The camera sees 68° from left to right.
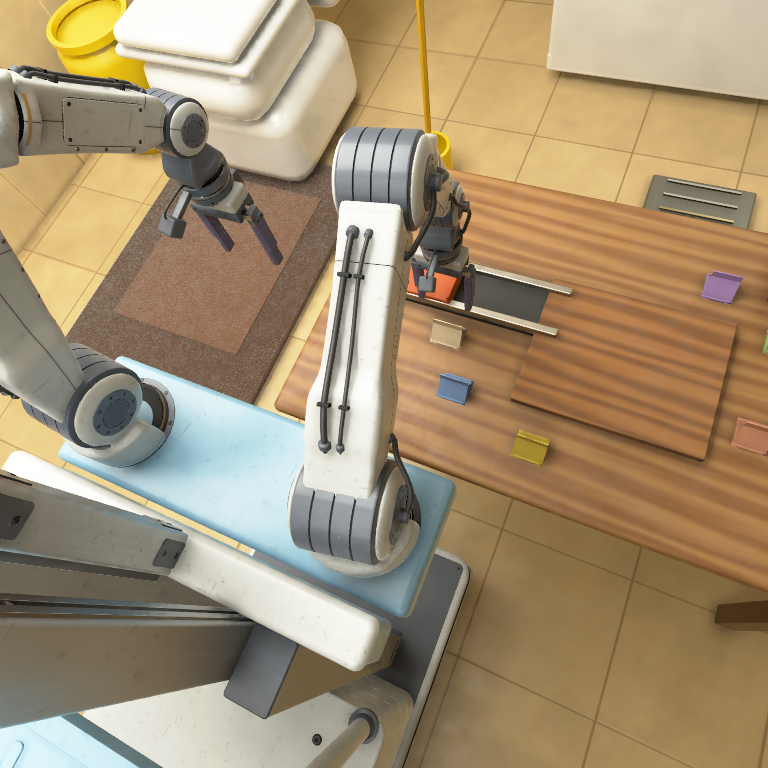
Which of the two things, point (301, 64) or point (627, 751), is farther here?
point (301, 64)

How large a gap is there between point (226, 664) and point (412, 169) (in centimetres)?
53.0

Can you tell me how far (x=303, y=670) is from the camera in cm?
65.8

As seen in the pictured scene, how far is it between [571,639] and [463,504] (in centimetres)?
44.6

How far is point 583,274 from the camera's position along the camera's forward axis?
1.08 m

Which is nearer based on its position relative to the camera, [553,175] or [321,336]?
[321,336]

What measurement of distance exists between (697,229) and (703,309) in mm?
175

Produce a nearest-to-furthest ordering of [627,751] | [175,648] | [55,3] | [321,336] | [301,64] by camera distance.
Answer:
[175,648] → [321,336] → [627,751] → [301,64] → [55,3]

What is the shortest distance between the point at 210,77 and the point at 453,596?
1.75 metres

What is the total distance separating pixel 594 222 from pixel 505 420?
0.45 meters

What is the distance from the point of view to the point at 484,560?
5.229ft

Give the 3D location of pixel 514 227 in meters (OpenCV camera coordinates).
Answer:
(0.266, -0.319, 1.151)

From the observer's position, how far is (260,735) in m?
0.96

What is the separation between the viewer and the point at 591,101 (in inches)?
85.53

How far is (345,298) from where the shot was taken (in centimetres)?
53.0

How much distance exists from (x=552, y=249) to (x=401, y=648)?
0.97 m

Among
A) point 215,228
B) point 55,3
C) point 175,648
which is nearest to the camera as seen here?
point 175,648

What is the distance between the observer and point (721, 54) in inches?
74.70

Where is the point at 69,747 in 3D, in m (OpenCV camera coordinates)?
(-0.283, 0.327, 0.509)

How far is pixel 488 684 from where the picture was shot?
58.03 inches

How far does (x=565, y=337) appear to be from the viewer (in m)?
1.02

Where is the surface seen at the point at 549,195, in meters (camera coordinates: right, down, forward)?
(0.342, -0.389, 1.167)

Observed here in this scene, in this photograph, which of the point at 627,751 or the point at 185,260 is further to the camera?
the point at 185,260
